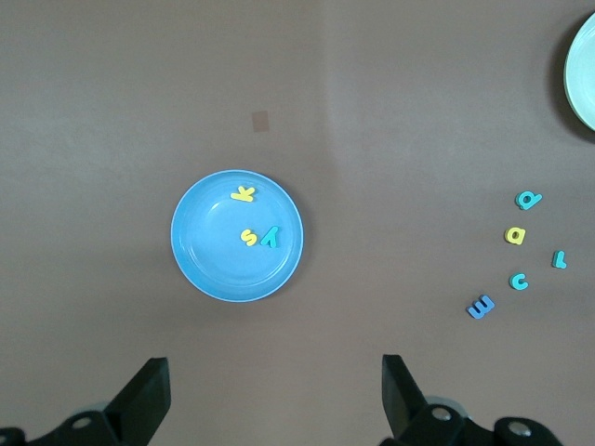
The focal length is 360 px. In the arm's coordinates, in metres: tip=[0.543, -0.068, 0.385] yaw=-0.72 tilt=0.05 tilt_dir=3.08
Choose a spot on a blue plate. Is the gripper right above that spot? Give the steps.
Blue plate: at (232, 268)
Spot straight below the gripper: (304, 239)
Error right in the picture ≈ -0.113 m
Error up in the picture ≈ -0.049 m
Picture right, in the arm's axes = (cos(yaw), sin(yaw)) = (cos(-0.72), sin(-0.72)) = (0.752, -0.659)
Picture up, in the arm's axes = (-sin(yaw), cos(yaw)) = (0.659, 0.752)
Move = error right · picture right + error up · picture up = -0.113 · (0.752, -0.659) + (-0.049) · (0.659, 0.752) = (-0.117, 0.038) m
Goal = tip + move = (0.543, -0.068) + (-0.117, 0.038) = (0.426, -0.030) m
Length of the move = √((-0.117)² + 0.038²) = 0.123 m
Lined up (within 0.02 m)? 0.123 ≥ 0.02, so no
